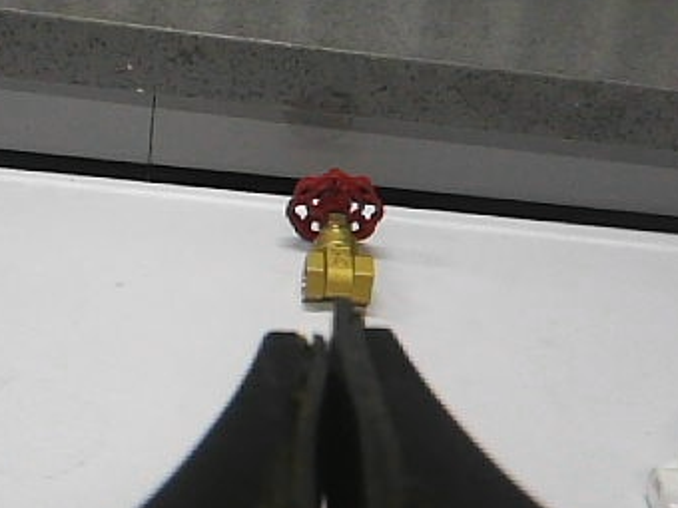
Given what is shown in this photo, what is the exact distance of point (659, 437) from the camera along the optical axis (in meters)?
0.44

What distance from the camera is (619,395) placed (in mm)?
464

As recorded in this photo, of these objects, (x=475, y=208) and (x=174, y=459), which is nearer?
(x=174, y=459)

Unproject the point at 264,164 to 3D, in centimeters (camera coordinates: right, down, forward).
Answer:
(-4.6, -5.5, 59.4)

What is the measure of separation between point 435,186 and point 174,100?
6.66 inches

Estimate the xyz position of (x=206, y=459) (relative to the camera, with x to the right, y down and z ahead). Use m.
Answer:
(-0.012, 0.018, 0.090)

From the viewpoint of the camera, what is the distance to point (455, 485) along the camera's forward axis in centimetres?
8.5

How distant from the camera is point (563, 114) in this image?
56.6cm

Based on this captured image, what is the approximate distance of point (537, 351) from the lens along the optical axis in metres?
0.48

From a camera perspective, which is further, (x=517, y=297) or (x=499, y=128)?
(x=499, y=128)

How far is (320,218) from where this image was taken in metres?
0.53

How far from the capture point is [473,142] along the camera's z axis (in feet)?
1.93

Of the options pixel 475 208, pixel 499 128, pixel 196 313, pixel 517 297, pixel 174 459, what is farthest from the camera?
pixel 475 208

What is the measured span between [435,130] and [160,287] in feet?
0.64

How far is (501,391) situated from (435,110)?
18.3 centimetres

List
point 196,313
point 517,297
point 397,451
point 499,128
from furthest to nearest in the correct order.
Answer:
point 499,128
point 517,297
point 196,313
point 397,451

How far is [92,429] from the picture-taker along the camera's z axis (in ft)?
1.29

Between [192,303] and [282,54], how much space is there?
156 millimetres

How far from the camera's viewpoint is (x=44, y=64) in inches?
21.25

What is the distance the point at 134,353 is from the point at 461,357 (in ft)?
0.50

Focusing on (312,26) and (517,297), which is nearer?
(517,297)

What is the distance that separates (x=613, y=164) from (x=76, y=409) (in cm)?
36.2

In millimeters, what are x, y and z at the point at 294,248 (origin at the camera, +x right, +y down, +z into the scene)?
(-25, -3, 539)
